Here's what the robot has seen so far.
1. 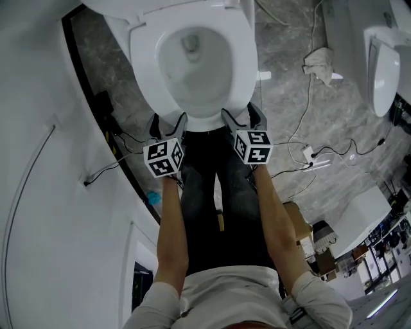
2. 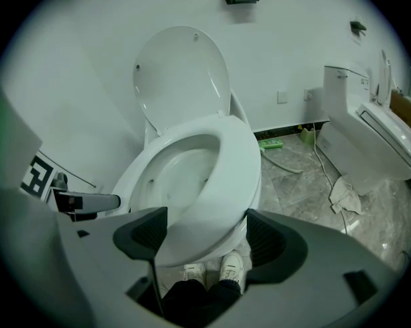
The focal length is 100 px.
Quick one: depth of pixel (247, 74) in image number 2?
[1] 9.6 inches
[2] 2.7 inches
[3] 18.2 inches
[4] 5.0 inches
[3] 18.2 inches
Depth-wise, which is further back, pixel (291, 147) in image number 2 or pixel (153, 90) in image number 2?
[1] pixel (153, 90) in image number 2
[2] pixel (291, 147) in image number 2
[2] pixel (291, 147) in image number 2
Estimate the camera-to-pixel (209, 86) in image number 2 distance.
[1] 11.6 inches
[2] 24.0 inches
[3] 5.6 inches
[1] 11.6 inches
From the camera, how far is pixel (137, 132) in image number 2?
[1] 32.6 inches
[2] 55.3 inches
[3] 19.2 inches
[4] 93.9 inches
[1] 32.6 inches
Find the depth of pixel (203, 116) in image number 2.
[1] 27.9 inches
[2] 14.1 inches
[2] 14.1 inches
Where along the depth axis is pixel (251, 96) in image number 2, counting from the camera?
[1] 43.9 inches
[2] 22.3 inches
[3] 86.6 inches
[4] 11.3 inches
[2] 22.3 inches
